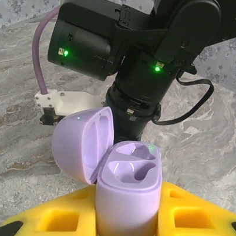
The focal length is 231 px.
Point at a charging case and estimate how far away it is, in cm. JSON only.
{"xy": [128, 176], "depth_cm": 7.5}
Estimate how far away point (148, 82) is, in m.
0.211
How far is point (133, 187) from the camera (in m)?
0.062
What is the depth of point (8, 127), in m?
0.366
